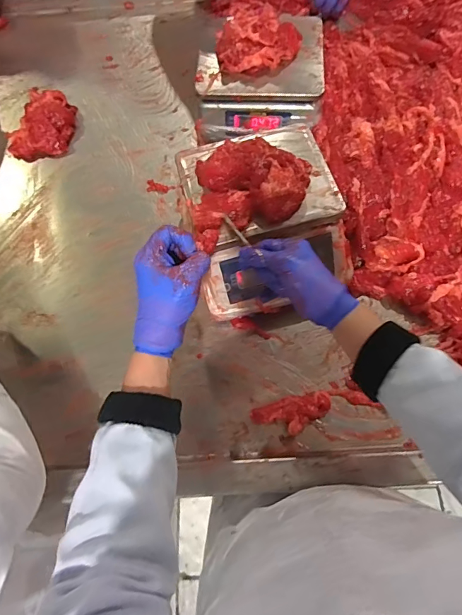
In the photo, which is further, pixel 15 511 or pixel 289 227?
pixel 289 227

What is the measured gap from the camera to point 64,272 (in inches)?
27.82

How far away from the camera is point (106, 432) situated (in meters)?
0.38

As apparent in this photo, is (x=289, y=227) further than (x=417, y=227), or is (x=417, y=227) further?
(x=417, y=227)

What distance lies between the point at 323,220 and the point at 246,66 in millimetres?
328

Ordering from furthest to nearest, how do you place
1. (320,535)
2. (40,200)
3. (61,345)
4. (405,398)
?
1. (40,200)
2. (61,345)
3. (405,398)
4. (320,535)

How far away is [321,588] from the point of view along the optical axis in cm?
22.1

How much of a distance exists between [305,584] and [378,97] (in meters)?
0.77

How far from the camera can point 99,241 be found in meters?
0.73

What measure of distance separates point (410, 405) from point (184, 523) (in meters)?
1.08

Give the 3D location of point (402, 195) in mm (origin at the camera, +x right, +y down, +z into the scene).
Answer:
(274, -180, 621)

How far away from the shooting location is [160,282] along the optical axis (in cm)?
42.2

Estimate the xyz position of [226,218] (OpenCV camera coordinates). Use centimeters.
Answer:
(-0.6, -11.8, 52.4)

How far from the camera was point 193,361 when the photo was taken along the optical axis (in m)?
0.62

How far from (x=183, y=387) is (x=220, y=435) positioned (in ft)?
0.28

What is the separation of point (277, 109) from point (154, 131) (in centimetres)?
25.5

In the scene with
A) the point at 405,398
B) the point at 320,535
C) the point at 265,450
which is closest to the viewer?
the point at 320,535

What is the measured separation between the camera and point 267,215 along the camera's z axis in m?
0.52

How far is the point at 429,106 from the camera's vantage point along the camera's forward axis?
65.2 centimetres

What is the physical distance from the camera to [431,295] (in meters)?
0.61

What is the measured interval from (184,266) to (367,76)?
61.0 centimetres

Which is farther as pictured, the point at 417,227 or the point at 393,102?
the point at 393,102

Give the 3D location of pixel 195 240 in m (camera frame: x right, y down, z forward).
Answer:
(-0.039, -0.075, 0.440)
